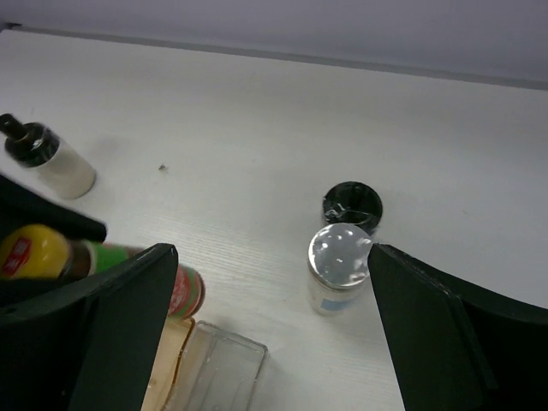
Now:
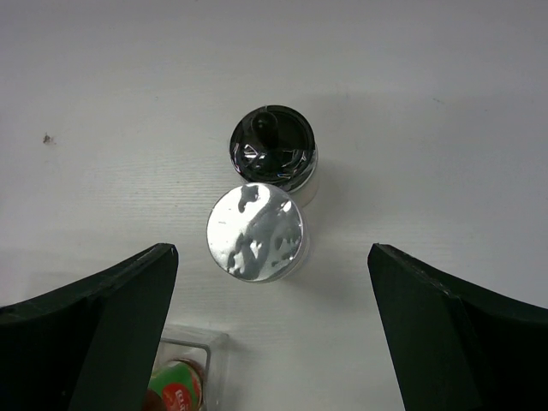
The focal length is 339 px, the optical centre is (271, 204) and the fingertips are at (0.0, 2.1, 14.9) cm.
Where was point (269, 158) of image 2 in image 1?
[350, 216]
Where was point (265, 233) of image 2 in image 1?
[349, 256]
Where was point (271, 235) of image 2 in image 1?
[352, 258]
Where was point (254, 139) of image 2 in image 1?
[344, 200]
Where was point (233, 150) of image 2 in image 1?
[325, 204]
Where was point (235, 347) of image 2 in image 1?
[274, 362]
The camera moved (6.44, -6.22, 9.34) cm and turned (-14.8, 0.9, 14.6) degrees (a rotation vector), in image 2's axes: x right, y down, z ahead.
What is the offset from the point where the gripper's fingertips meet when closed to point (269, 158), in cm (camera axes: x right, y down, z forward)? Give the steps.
Match in image 1: (350, 216)
Lens distortion: small
Without the rotation = (350, 216) rotated by (14.8, -0.9, -14.6) degrees = (336, 108)
Shift in x = 336 − 269 = 67 px
Pixels from centre = 336 − 271 = 65 px
Depth = (focal length × move right − pixels from centre × move ahead) / shift = (339 × 6.44 − 65 × 9.34) / 67 = (2183.16 − 607.1) / 67 = 1576.06 / 67 = 23.5 cm
Right of the camera = (x − centre x) × depth / focal length = (269 − 271) × 23.5 / 339 = -0.1 cm
Down from the camera = (y − centre y) × depth / focal length = (158 − 204) × 23.5 / 339 = -3.2 cm
Offset = (right, down, depth) − fingertips = (-0.1, -3.2, 23.5) − (0.0, 2.1, 14.9) = (-0.1, -5.3, 8.6) cm
Would the fingertips close on that exact spot? no
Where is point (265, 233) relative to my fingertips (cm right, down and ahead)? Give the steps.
Match in image 1: (349, 256)
Lens distortion: small
Without the rotation = (349, 256) rotated by (14.8, -0.9, -14.6) degrees = (343, 148)
Shift in y = 148 − 233 = -85 px
Pixels from centre = 148 − 204 = -56 px
Depth = (focal length × move down − pixels from centre × move ahead) / shift = (339 × (-6.22) − (-56) × 9.34) / (-85) = (-2108.58 − (-523.04)) / (-85) = -1585.54 / (-85) = 18.7 cm
Right of the camera = (x − centre x) × depth / focal length = (265 − 271) × 18.7 / 339 = -0.3 cm
Down from the camera = (y − centre y) × depth / focal length = (233 − 204) × 18.7 / 339 = 1.6 cm
Offset = (right, down, depth) − fingertips = (-0.3, 1.6, 18.7) − (0.0, 2.1, 14.9) = (-0.3, -0.5, 3.8) cm
Would the fingertips close on that exact spot? no
